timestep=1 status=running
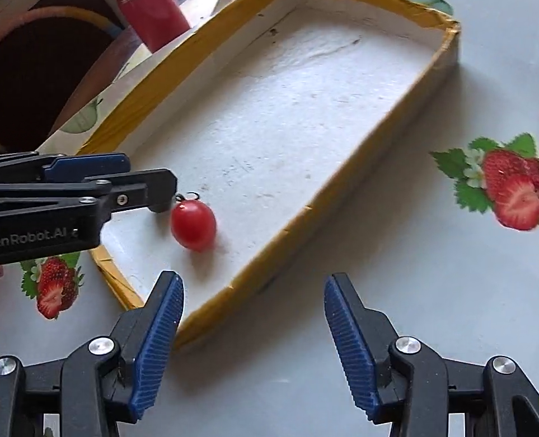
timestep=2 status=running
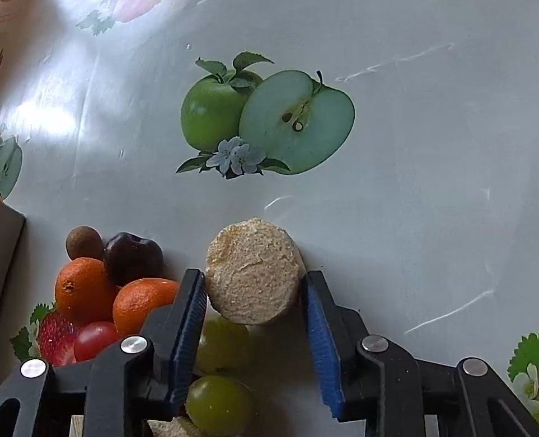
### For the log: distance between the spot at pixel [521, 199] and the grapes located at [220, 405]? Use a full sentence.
Going straight from the spot at pixel [521, 199] to the grapes located at [220, 405] covers 13.8 cm.

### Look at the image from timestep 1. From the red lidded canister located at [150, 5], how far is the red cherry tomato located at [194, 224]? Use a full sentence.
In the real scene, the red lidded canister located at [150, 5] and the red cherry tomato located at [194, 224] are separated by 33.1 cm, point to point.

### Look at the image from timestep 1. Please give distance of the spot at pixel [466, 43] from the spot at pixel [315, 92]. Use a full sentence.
distance from the spot at pixel [466, 43] to the spot at pixel [315, 92] is roughly 13.9 cm

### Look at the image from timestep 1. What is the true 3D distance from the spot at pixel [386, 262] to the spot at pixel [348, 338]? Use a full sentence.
The spot at pixel [386, 262] and the spot at pixel [348, 338] are 11.1 cm apart.

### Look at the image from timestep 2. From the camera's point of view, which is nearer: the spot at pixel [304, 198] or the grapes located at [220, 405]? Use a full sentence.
In the comparison between the spot at pixel [304, 198] and the grapes located at [220, 405], the closer to the camera is the grapes located at [220, 405].

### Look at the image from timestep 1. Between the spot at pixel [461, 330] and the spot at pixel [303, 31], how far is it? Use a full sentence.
From the spot at pixel [303, 31] to the spot at pixel [461, 330] it is 28.3 cm.

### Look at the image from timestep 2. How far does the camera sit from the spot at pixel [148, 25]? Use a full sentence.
The camera is separated from the spot at pixel [148, 25] by 21.4 cm.

